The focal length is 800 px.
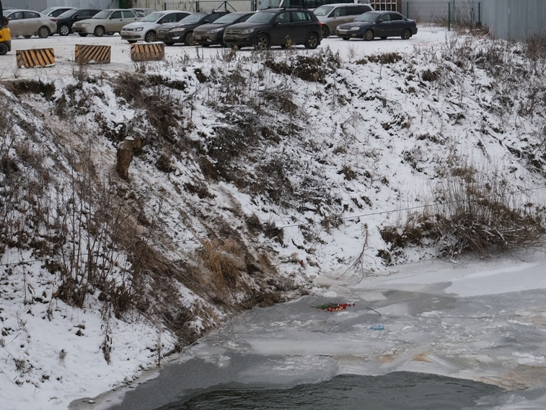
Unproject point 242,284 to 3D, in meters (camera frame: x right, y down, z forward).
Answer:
(-0.46, 1.24, 12.57)

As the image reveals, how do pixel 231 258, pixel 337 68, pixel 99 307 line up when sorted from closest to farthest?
pixel 99 307, pixel 231 258, pixel 337 68

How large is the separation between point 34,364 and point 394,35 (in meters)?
21.6

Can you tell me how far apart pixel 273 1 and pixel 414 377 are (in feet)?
81.3

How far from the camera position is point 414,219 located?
598 inches

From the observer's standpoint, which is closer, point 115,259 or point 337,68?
point 115,259

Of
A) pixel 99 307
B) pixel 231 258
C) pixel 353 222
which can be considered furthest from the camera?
pixel 353 222

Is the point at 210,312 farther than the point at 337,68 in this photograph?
No

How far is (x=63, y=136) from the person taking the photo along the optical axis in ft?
43.9

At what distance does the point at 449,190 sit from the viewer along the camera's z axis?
1499 cm

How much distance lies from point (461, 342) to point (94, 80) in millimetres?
8168

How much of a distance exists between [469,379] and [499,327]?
1833mm

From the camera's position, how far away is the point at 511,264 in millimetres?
14521

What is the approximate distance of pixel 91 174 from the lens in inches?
490

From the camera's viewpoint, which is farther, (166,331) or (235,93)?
(235,93)

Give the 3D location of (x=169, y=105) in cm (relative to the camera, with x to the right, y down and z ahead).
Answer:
(-193, -187, 1517)

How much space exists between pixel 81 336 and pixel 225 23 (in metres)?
17.1

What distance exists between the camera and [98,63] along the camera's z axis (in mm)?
17939

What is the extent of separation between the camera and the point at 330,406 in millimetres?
9143

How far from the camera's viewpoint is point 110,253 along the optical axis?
10.9 meters

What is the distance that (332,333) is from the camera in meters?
11.2

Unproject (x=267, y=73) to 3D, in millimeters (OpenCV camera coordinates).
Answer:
(-107, -2880, 17632)

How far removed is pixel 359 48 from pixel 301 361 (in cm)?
1441
